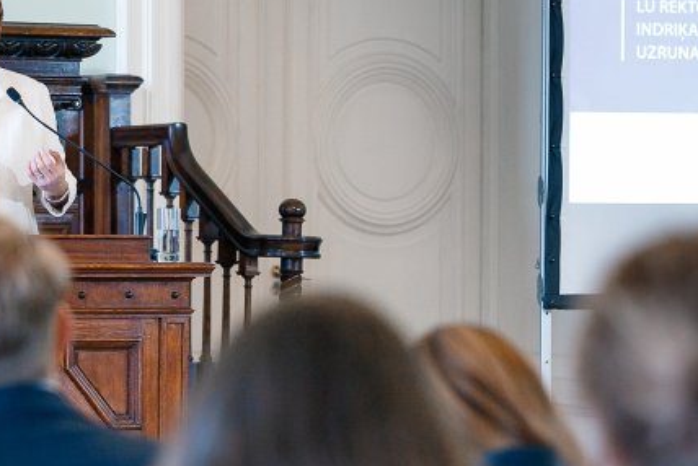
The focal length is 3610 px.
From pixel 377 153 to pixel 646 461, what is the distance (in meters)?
11.6

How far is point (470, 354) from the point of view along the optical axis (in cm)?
398

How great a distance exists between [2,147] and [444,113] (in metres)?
5.13

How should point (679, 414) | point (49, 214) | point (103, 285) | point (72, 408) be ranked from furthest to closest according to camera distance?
1. point (49, 214)
2. point (103, 285)
3. point (72, 408)
4. point (679, 414)

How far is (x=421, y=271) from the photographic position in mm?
13769

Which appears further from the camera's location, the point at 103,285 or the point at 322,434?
the point at 103,285

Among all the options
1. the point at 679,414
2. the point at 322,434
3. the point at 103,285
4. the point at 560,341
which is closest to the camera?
the point at 679,414

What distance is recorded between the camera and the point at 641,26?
401 inches

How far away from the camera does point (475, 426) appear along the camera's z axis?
13.3ft

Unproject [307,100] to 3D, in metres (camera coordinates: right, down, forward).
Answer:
(-0.16, -0.50, 13.58)

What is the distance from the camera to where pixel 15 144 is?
8.96 m

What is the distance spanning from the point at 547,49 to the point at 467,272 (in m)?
3.90

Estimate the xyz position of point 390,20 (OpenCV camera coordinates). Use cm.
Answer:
(16, -82, 1384)

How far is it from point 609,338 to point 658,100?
810 centimetres

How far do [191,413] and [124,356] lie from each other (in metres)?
5.61

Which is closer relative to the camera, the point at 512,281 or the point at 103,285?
the point at 103,285

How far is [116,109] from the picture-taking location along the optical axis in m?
11.4

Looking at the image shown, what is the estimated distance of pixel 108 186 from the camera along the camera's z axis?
422 inches

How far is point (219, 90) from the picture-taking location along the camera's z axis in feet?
43.6

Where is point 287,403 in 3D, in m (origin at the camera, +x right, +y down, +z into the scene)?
(-0.04, 0.12, 2.53)

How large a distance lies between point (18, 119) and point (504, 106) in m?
5.16

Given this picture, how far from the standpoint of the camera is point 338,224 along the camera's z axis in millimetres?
13555

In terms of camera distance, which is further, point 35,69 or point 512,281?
point 512,281
